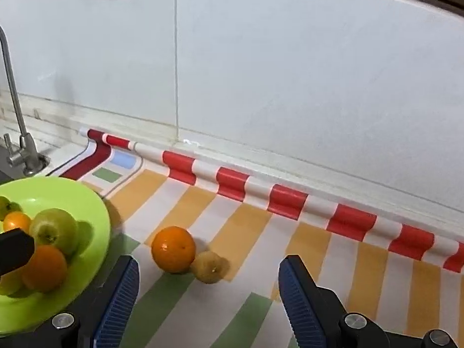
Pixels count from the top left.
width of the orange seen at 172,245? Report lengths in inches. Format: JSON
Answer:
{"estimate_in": 1.5}
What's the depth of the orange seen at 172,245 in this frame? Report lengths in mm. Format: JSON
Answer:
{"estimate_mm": 256}
